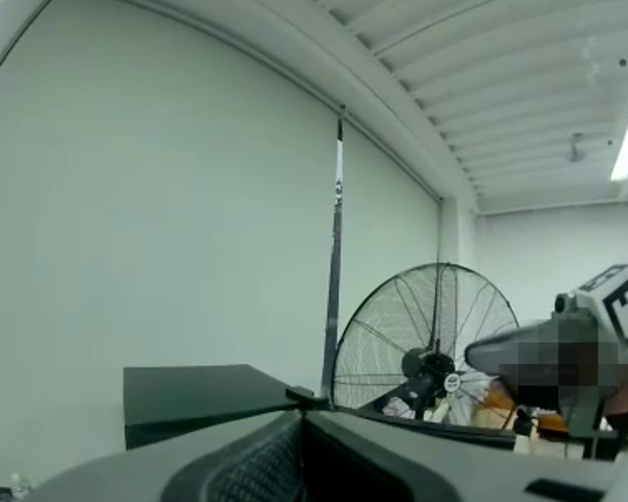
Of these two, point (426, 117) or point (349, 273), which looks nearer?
point (349, 273)

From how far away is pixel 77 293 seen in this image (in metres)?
0.629

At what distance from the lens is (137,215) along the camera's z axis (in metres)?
0.806

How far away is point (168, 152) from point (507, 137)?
2.758 m

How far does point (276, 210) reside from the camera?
125.1 cm

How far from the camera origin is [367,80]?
5.277 ft

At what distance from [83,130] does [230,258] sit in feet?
2.545

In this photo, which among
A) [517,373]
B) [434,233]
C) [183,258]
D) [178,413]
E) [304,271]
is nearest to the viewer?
[517,373]

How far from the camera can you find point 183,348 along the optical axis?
849 millimetres

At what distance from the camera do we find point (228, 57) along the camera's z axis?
3.803 feet

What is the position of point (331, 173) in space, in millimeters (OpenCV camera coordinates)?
(111, -488, 1576)

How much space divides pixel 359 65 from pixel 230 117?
100.0 cm

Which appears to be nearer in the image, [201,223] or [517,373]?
[517,373]

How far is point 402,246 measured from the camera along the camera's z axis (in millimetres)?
2092

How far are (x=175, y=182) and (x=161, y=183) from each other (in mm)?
55

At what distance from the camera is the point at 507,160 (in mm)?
2343

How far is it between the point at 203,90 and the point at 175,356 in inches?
46.86

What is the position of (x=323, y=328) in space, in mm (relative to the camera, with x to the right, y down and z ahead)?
(55, 433, 1366)

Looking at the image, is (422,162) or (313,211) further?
(422,162)

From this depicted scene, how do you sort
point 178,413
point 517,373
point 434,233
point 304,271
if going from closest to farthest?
point 517,373
point 178,413
point 304,271
point 434,233

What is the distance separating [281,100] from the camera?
4.507 feet

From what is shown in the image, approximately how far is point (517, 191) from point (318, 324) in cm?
325.4

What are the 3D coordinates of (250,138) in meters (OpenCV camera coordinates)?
(-0.309, -0.564, 1.194)
